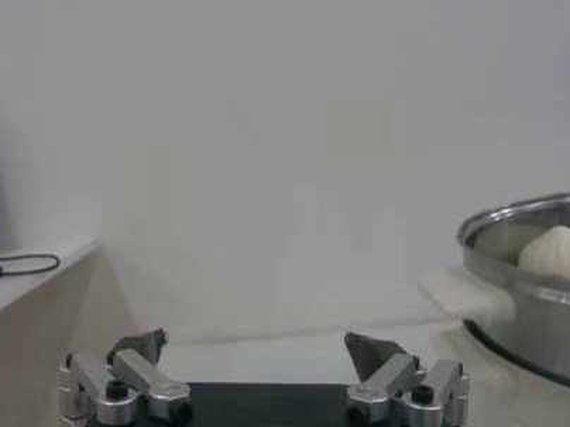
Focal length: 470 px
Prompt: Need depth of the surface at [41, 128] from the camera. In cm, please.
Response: roughly 73.9 cm

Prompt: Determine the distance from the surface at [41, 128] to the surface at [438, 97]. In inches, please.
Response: roughly 24.7 in

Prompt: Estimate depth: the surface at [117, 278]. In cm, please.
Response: roughly 76.5 cm

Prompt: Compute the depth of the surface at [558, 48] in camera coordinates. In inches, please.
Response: roughly 26.9 in

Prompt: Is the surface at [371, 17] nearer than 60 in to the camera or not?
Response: yep

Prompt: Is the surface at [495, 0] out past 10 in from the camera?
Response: yep

